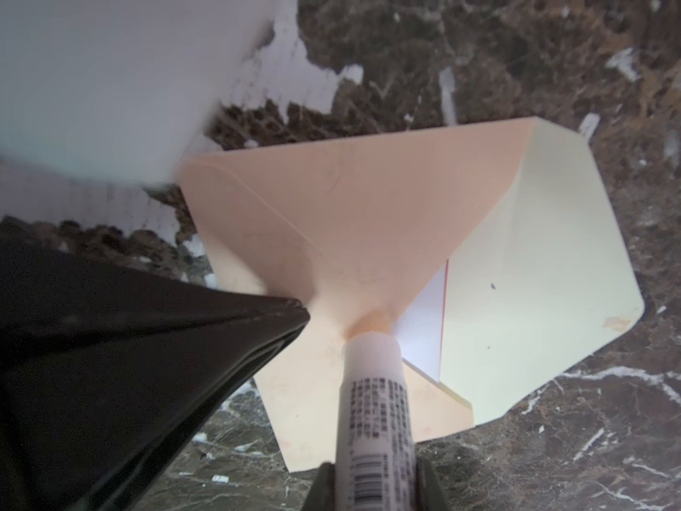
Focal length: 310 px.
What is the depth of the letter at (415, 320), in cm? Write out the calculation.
Real size ≈ 2.1 cm
Endpoints: (398, 319), (443, 323)
Size in pixels = √((443 - 398)² + (323 - 319)²) = 45 px
Distance from the camera = focal length × real size / size in pixels = 310 × 2.1 / 45 = 14.5 cm
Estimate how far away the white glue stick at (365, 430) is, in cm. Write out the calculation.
Real size ≈ 2.2 cm
Endpoints: (337, 430), (411, 430)
Size in pixels = 411 - 337 = 74 px
Distance from the camera = focal length × real size / size in pixels = 310 × 2.2 / 74 = 9.2 cm
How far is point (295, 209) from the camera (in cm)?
10.2
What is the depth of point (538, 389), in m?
0.185
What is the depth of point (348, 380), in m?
0.106
